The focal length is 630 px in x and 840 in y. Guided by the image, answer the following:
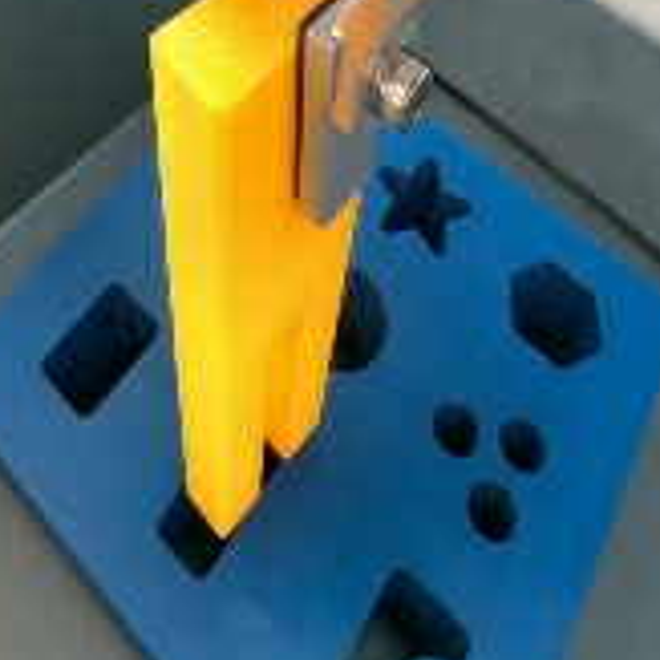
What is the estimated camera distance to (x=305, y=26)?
0.116 metres

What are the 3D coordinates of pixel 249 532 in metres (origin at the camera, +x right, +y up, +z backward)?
(-0.030, -0.054, -0.230)

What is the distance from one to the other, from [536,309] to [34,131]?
27.0cm

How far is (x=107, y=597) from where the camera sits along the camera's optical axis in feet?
0.706

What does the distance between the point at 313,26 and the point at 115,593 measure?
0.165 meters

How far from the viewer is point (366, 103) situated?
0.116 metres

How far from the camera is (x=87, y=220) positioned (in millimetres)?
273

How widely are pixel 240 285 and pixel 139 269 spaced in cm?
13.6

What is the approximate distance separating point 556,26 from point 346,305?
19.7 centimetres

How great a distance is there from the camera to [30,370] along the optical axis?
24.0 centimetres

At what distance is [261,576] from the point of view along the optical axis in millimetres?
224

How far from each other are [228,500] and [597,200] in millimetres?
278

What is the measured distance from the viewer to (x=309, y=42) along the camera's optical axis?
11.2cm

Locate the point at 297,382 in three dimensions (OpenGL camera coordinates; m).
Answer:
(-0.011, -0.013, -0.210)

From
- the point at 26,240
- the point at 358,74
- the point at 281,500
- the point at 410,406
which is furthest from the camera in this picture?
the point at 26,240

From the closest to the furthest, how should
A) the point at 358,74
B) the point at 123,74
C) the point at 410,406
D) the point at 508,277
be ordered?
the point at 358,74, the point at 410,406, the point at 508,277, the point at 123,74

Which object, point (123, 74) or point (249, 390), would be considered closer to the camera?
point (249, 390)

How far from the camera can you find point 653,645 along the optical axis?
290mm

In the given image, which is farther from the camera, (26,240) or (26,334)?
(26,240)

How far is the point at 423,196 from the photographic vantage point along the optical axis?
12.88 inches

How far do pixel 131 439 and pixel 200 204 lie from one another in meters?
0.130

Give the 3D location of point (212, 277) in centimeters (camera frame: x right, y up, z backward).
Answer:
(-2.6, 0.9, -14.0)

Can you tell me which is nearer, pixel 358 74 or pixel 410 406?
pixel 358 74
